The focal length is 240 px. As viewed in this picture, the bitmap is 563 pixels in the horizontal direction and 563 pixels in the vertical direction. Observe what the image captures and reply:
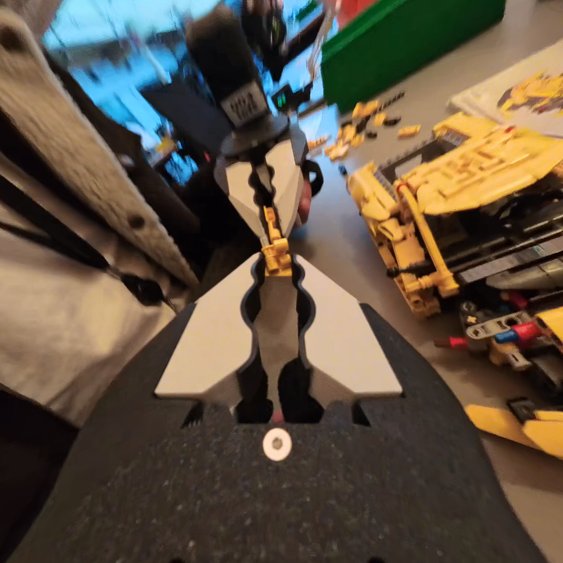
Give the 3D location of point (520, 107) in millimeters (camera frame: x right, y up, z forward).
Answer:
(239, 175, 237)

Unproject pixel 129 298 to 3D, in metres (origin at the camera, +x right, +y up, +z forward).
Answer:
(-0.161, -0.018, 0.251)

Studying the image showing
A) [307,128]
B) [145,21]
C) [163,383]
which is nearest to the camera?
[163,383]

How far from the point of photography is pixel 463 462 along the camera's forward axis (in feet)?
0.164

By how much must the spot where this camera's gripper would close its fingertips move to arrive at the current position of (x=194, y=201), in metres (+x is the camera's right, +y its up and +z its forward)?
(-0.135, 0.110, 0.218)

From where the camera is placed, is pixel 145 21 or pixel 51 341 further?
pixel 145 21

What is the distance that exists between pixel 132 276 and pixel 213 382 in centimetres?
24.5

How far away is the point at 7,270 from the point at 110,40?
654.5 centimetres

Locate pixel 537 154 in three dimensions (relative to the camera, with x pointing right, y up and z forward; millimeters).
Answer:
(132, 65, 122)

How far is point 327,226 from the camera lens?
29.5 cm

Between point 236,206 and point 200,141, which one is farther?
point 200,141

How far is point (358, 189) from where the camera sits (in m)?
0.228

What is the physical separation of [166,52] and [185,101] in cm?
555.7

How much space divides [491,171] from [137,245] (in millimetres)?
308

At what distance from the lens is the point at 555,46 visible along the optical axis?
266 millimetres

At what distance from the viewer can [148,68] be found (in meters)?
4.626

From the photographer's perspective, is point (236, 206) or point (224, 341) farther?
point (236, 206)

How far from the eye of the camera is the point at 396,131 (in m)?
0.343

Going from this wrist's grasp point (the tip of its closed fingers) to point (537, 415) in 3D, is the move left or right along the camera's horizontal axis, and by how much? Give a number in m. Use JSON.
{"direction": "right", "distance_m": 0.101}

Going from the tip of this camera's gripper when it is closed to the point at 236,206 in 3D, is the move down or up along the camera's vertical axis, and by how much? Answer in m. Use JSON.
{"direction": "up", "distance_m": 0.046}

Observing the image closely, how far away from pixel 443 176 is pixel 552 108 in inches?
7.19

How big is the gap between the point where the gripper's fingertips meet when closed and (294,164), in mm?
88

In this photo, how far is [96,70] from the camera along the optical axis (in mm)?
4147

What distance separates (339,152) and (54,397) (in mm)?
455

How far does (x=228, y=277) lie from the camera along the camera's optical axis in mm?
112

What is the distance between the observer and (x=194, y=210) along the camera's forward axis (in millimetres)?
377

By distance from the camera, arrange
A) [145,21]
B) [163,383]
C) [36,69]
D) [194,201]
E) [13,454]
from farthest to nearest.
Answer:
[145,21]
[194,201]
[36,69]
[13,454]
[163,383]
